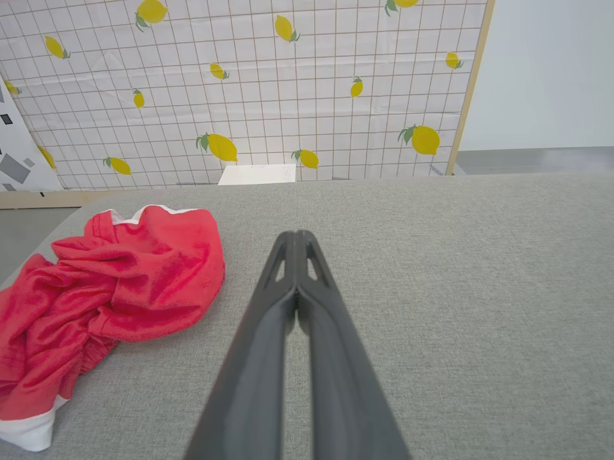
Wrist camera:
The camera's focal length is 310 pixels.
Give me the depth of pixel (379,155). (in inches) 37.0
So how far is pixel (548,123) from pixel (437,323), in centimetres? 117.5
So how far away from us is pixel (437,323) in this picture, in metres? 0.249
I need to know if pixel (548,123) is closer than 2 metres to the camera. Yes.
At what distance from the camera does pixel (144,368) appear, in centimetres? 22.5
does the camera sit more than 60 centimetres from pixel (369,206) No.
